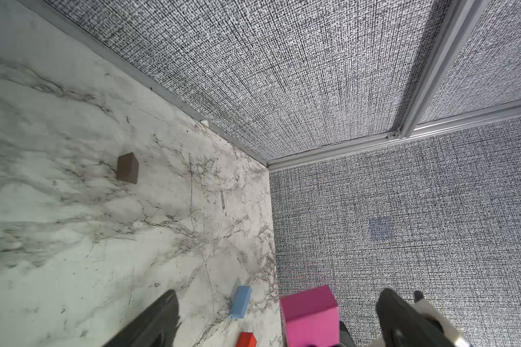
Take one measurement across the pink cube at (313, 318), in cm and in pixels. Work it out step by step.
Actual size ≈ 3.0 cm
Opposite edges: (284, 326), (338, 313)
Apparent size = sqrt((338 - 284)^2 + (326 - 313)^2) = 56 px
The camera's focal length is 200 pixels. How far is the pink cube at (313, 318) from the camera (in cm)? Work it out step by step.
Distance = focal length * actual size / apparent size = 200 * 3.0 / 56 = 10.7 cm
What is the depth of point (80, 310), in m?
0.205
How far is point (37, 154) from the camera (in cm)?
19.5
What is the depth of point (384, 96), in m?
0.495
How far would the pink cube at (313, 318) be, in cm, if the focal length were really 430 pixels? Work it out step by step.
Distance = focal length * actual size / apparent size = 430 * 3.0 / 56 = 23.0 cm
